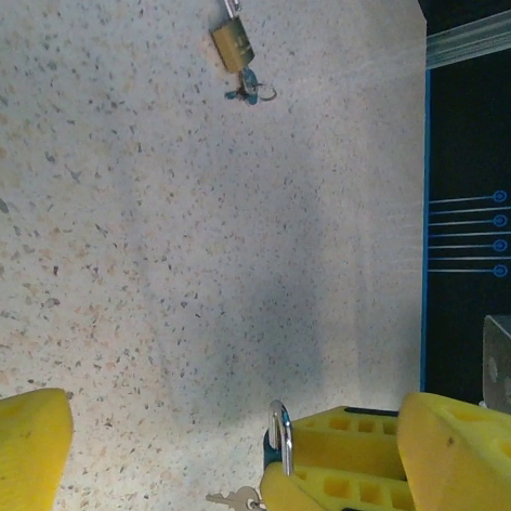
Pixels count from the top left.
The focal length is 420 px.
<question>The distance from the gripper fingertips to the small silver key near (245, 502) is what (inches)? Tell me briefly.</question>
<answer>Roughly 5.7 inches.</answer>
<question>What's the distance from the claw tips to the brass padlock near (235, 51) (inches)? Tell me briefly.</question>
<answer>That's about 8.2 inches.</answer>
